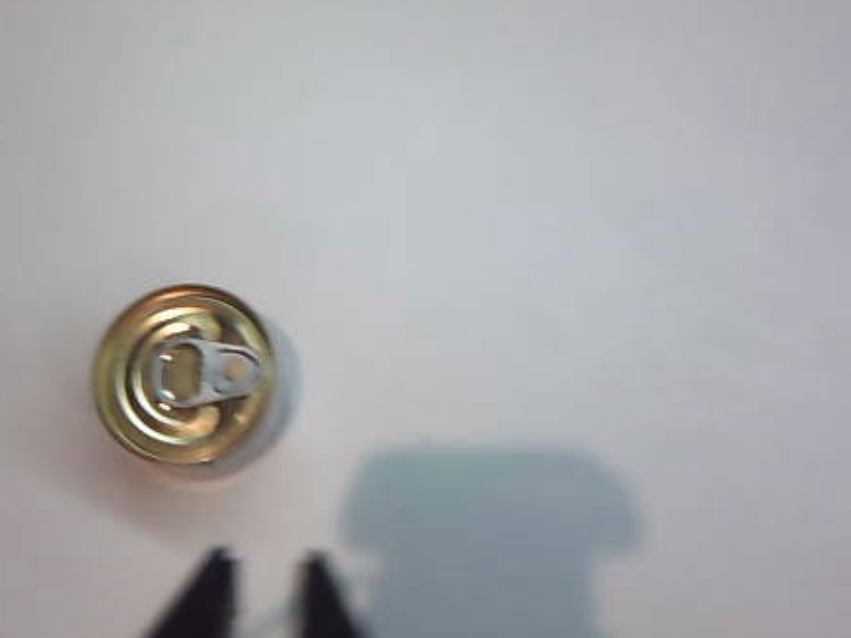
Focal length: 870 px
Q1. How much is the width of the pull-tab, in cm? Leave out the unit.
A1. 1.9

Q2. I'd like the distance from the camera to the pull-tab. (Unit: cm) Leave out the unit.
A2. 26.6

